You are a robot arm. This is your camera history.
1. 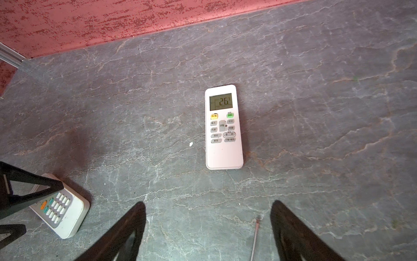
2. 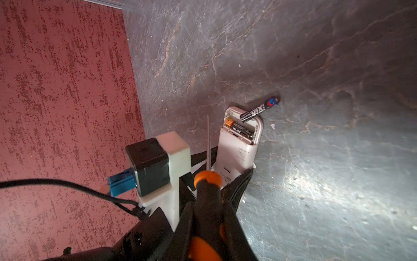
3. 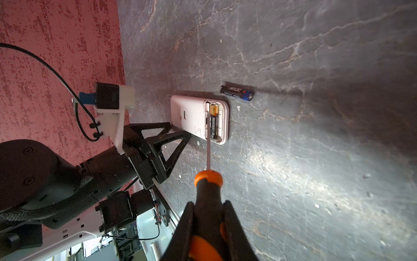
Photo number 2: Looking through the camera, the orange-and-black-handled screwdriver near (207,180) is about 9.3 cm away.
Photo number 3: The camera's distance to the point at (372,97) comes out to 9.3 cm.
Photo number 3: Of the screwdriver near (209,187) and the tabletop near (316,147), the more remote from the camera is the tabletop.
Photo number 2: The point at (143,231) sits 16.1 cm from the camera.
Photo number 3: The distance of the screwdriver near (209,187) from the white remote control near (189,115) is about 15.1 cm.
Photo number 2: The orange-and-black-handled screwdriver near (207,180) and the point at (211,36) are 19.4 cm apart.
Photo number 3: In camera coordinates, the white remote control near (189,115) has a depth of 22.8 cm.
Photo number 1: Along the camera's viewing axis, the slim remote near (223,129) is 22.6 cm out.
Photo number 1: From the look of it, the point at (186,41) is 34.1 cm from the camera.
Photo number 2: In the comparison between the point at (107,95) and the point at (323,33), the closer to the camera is the point at (323,33).
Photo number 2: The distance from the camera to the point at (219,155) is 22.1 cm.
